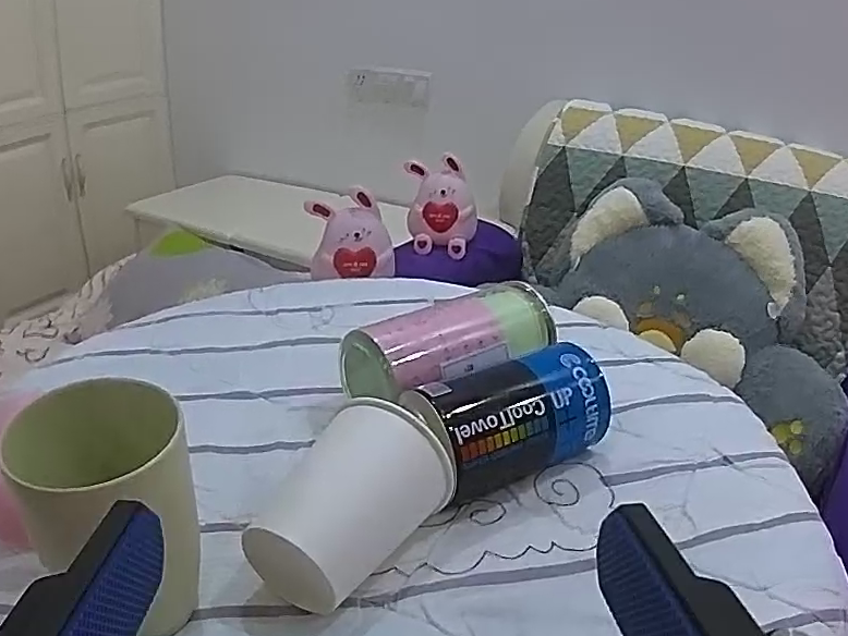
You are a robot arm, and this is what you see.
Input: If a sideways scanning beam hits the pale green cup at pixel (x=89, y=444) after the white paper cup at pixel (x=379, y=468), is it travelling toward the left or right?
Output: left
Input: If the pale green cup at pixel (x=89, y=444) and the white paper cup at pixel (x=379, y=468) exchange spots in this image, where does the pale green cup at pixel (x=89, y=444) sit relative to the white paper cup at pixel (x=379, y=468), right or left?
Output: right
